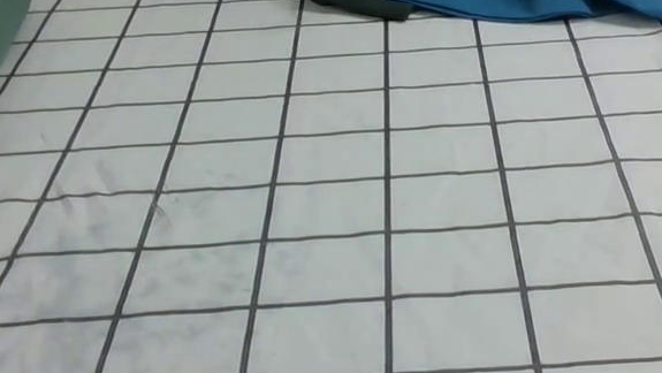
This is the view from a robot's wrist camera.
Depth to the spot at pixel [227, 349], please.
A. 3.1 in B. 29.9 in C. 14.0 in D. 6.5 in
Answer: C
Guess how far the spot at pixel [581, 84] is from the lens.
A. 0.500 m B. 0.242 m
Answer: A
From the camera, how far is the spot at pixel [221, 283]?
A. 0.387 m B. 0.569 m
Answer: A
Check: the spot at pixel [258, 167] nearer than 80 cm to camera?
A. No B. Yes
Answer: B
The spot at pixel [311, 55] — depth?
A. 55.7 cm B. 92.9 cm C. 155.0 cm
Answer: A
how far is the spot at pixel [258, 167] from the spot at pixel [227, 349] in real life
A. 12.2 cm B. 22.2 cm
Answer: A
